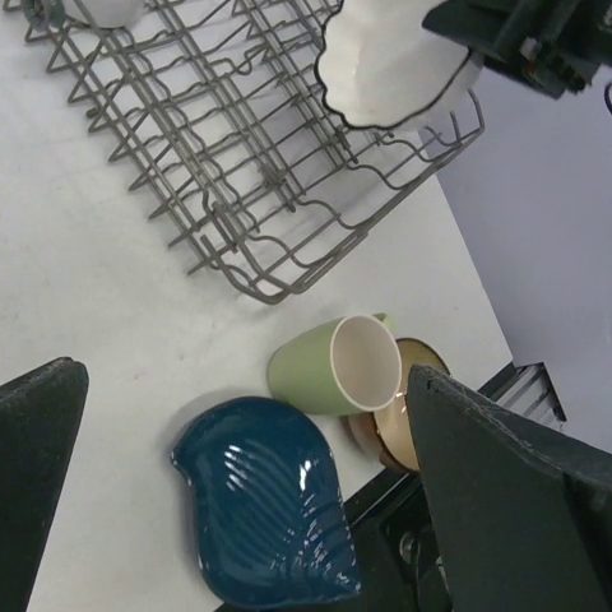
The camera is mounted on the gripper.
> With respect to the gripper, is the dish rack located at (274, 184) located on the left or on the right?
Right
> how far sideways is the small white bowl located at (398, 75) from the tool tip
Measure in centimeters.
Right 11 cm
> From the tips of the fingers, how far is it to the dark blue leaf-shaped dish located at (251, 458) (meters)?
0.32 m
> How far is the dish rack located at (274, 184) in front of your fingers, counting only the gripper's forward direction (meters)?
0.38 m
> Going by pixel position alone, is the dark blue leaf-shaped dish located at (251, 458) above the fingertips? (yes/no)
No
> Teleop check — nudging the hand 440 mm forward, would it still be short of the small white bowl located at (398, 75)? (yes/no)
No
